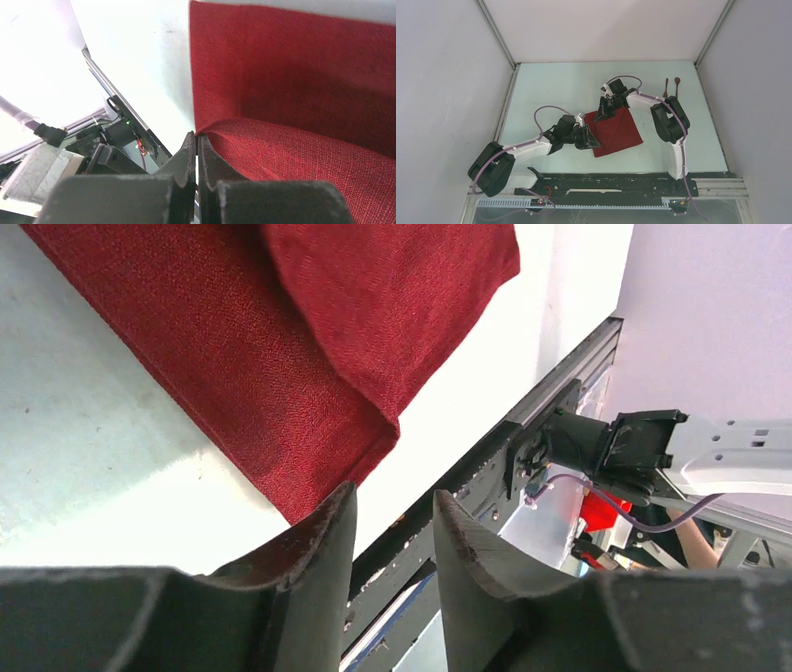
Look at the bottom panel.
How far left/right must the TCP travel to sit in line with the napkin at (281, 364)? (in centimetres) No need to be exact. Left: 5 cm.
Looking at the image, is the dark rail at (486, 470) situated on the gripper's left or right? Right.
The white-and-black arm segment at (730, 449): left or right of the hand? Right.
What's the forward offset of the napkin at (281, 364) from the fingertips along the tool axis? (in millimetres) 51 mm.
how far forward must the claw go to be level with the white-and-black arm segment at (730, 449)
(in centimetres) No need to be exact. 13 cm.
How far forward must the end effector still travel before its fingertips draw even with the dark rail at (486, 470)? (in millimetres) 148 mm.
